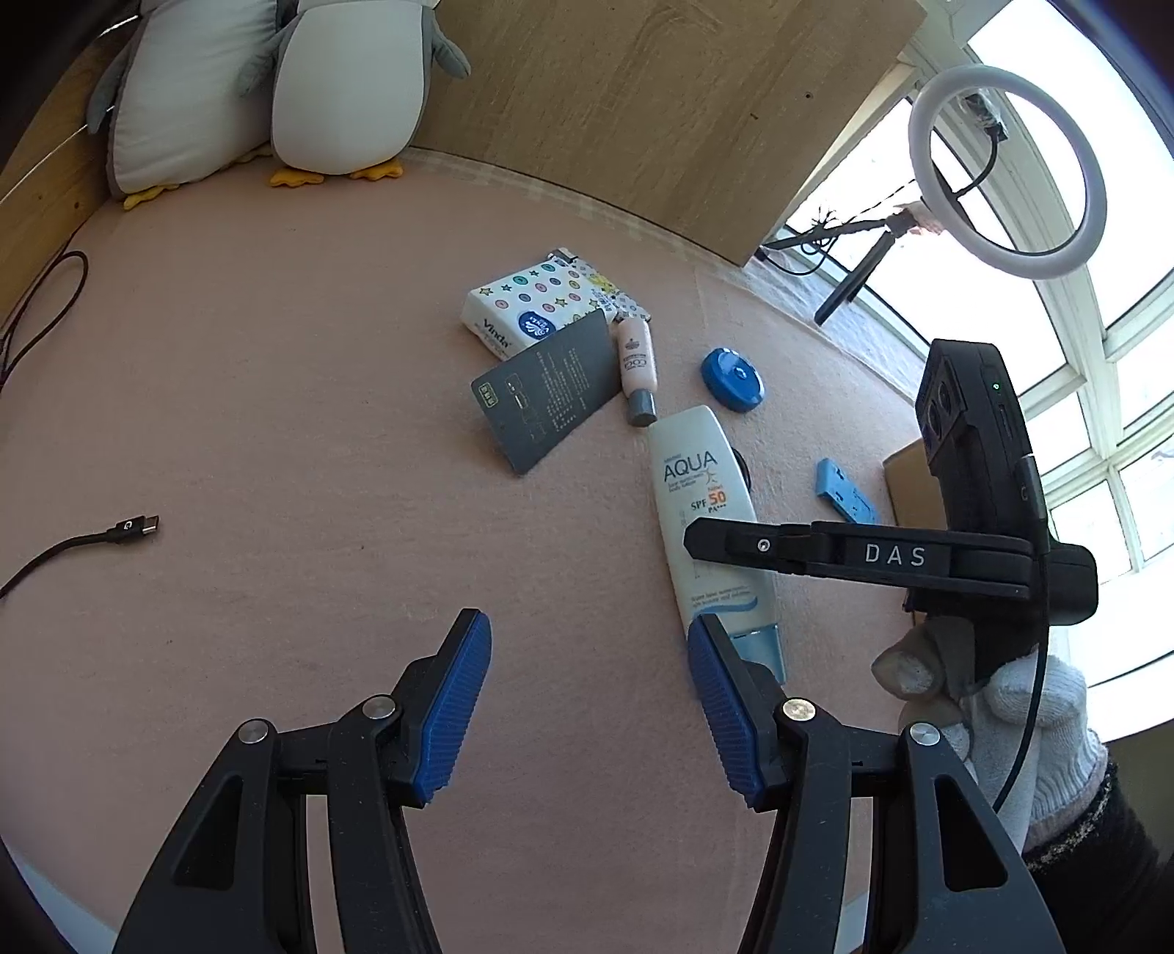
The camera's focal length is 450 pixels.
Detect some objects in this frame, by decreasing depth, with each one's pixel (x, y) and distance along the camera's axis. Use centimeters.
black tripod: [821, 236]; 43.0 cm
blue plastic case: [728, 376]; 28.6 cm
small pink tube: [638, 376]; 24.4 cm
dark gray card: [530, 401]; 20.7 cm

